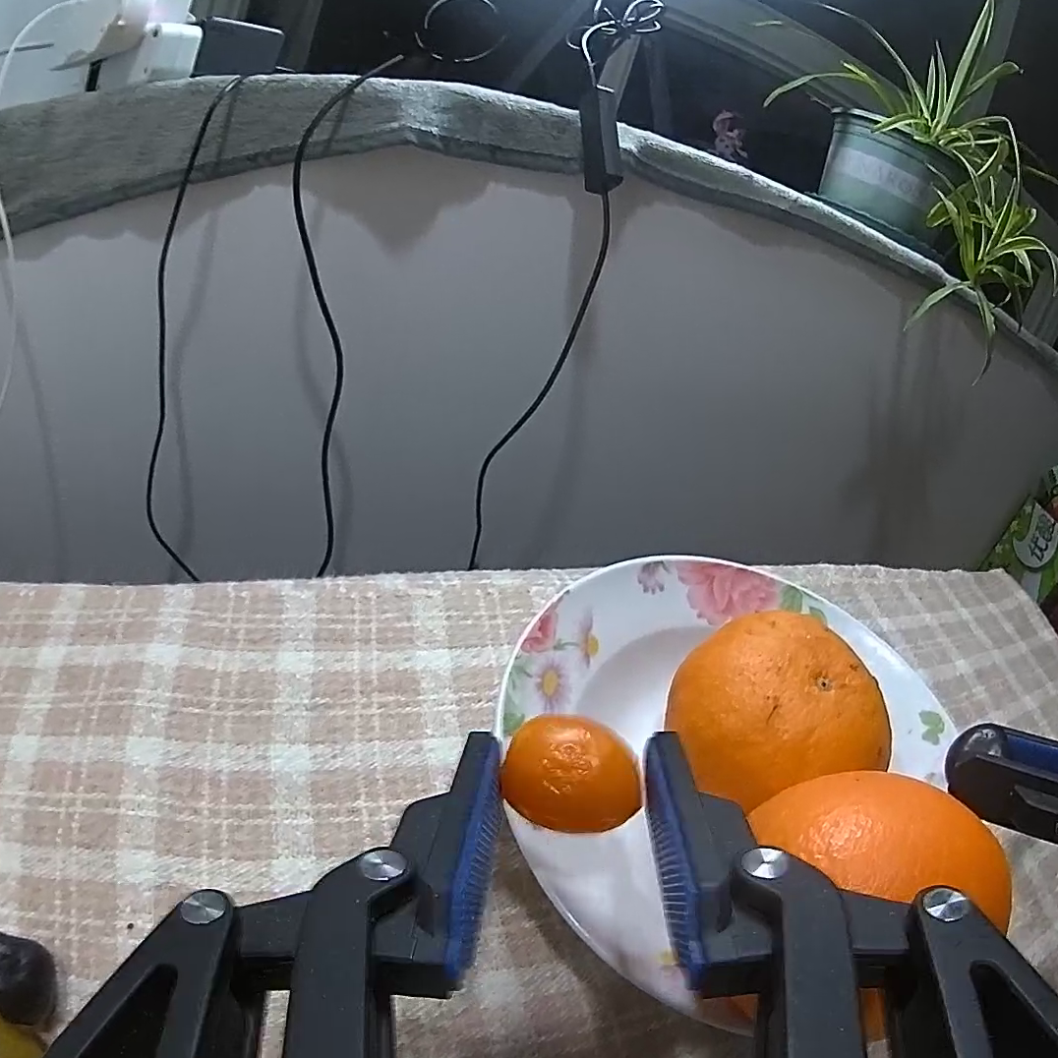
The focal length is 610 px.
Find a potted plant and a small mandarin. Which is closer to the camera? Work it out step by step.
Potted plant: pixel (911, 168), depth ≈ 36.4 cm
Small mandarin: pixel (573, 775), depth ≈ 10.8 cm
Comparison: 10.8 < 36.4
Closer: small mandarin
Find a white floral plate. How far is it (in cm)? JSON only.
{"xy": [586, 630], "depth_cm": 20.0}
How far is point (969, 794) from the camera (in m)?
0.140
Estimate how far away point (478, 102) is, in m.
0.242
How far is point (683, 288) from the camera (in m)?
0.364
